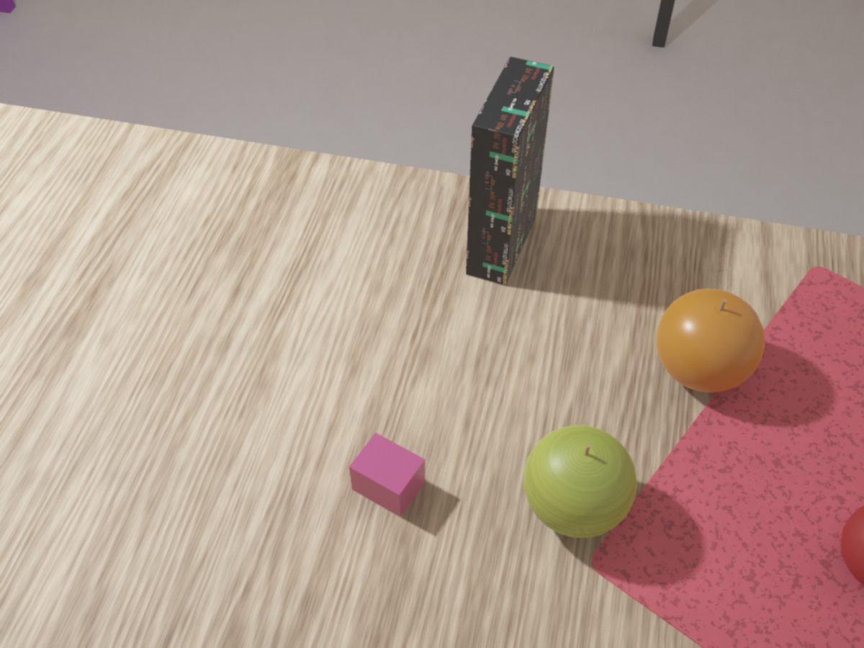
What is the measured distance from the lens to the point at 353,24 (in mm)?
2607

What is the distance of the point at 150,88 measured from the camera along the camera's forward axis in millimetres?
2425

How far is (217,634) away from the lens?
60.9 centimetres

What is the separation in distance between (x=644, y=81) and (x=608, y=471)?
79.81 inches

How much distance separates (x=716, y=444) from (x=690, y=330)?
90 millimetres

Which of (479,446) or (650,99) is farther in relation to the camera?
(650,99)

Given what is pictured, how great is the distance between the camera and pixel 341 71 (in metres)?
2.471

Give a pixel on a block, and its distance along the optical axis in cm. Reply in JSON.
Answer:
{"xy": [387, 474], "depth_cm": 64.7}

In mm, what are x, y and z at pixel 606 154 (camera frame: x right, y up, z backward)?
(426, 413, -2262)

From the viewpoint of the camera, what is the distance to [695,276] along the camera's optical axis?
2.647ft

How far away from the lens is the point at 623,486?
2.001ft

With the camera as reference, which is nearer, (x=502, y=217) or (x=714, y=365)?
(x=714, y=365)

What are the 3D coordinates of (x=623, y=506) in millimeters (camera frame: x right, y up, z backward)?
(126, -120, -612)

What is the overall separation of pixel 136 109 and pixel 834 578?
84.48 inches

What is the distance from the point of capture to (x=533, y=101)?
0.697 m

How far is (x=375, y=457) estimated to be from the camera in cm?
65.5

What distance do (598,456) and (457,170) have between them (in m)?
1.679

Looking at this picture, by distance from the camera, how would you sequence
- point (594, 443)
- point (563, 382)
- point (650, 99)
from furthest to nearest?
point (650, 99) → point (563, 382) → point (594, 443)
